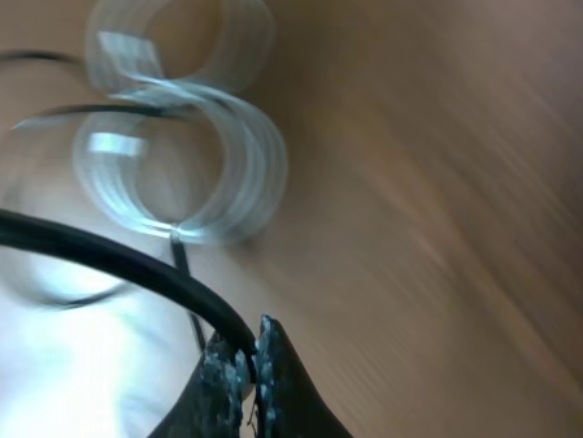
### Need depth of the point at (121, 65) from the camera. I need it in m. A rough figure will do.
0.30

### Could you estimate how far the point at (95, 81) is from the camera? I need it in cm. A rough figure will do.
30

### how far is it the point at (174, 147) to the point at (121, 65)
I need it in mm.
77

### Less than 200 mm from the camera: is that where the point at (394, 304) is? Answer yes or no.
no

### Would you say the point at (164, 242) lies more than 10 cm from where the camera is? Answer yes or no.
yes

